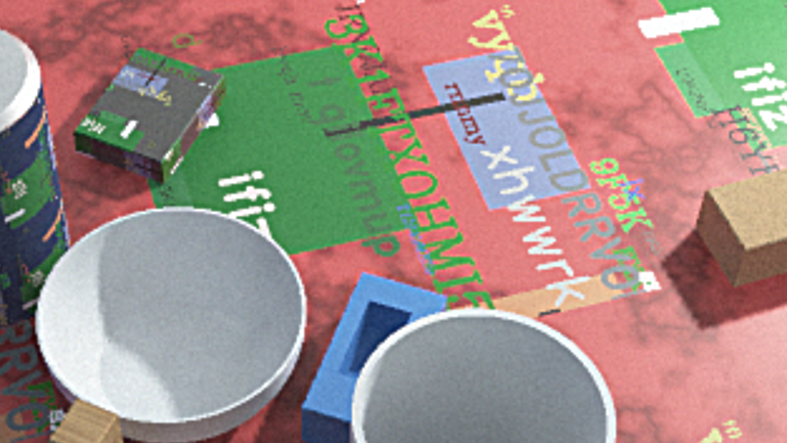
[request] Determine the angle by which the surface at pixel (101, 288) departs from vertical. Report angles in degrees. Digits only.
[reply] 34
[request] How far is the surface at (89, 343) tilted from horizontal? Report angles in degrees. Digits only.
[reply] 43
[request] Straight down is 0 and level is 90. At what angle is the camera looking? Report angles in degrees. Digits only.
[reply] 40
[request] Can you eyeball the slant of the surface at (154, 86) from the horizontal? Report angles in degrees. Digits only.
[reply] 0
